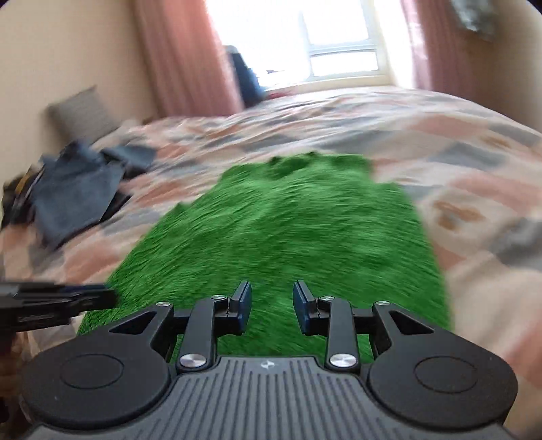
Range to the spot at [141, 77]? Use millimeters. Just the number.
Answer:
1771
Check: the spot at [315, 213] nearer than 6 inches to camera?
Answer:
No.
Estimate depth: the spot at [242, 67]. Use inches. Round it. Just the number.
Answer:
79
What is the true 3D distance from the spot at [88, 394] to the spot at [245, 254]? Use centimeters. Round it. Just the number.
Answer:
25
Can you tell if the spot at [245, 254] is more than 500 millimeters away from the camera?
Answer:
No.
